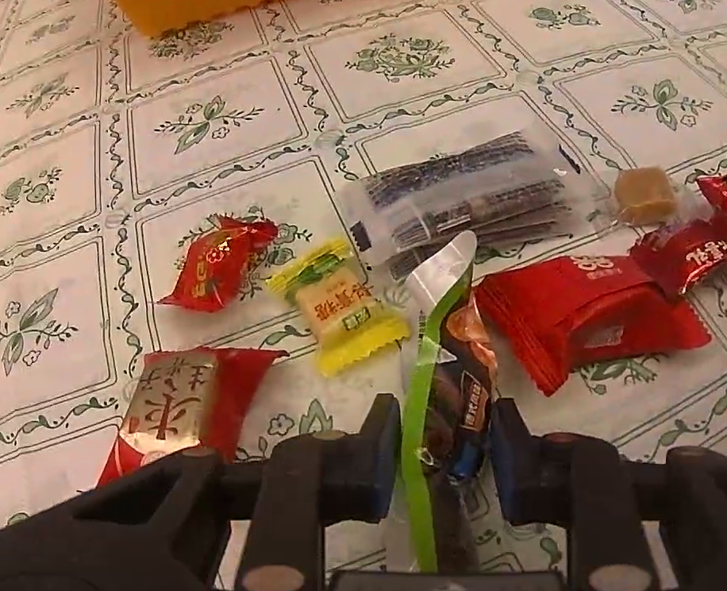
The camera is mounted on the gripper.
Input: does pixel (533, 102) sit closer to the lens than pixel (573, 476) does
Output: No
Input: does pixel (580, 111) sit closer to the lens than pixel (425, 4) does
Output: Yes
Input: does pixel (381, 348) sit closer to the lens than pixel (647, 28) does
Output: Yes
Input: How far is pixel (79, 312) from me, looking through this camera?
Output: Roughly 22.3 centimetres
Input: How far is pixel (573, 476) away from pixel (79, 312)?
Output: Roughly 20.3 centimetres
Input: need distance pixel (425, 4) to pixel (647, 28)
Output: Roughly 13.2 centimetres
